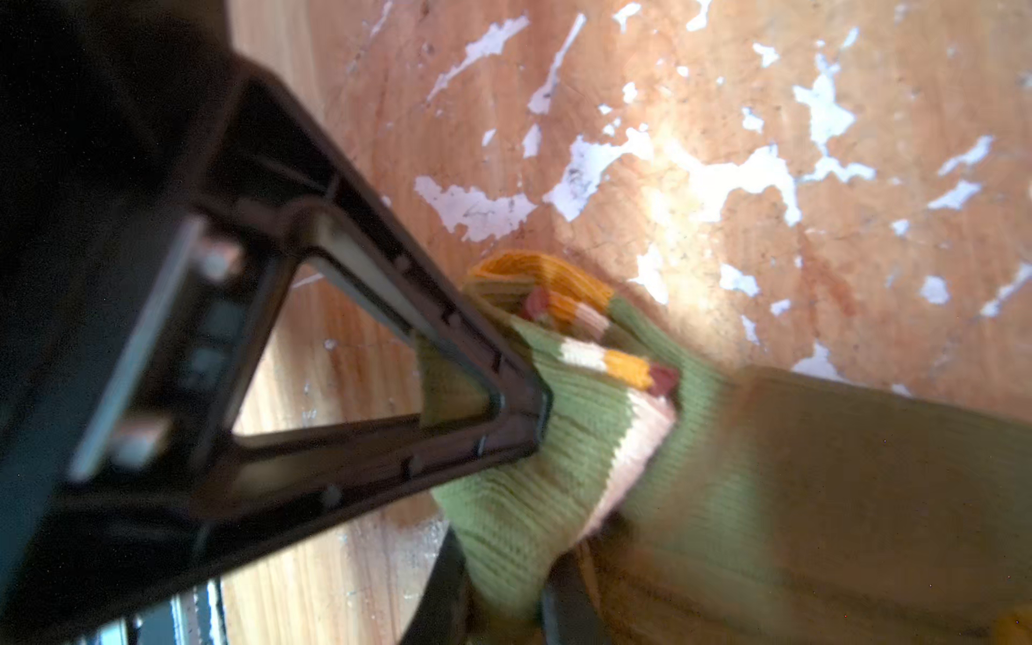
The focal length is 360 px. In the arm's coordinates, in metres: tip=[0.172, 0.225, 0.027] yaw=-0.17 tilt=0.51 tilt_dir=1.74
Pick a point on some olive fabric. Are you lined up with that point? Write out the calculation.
Olive fabric: pixel (536, 503)
Where the gripper would land: (500, 519)
Error right in the image ≈ 0.010 m
Error up in the image ≈ 0.012 m
Image right, in the arm's axes = (cos(yaw), sin(yaw)) = (cos(-0.17), sin(-0.17)) = (0.986, -0.169)
Image up, in the arm's axes = (-sin(yaw), cos(yaw)) = (0.169, 0.986)
Move = error right × image right + error up × image up = 0.010 × (0.986, -0.169) + 0.012 × (0.169, 0.986) = (0.012, 0.010) m
Goal = tip + move = (0.172, 0.225) + (0.012, 0.010) = (0.184, 0.235) m
Distance to move = √(0.012² + 0.010²) = 0.016 m
Lined up (within 0.02 m)? 0.016 < 0.02, so yes
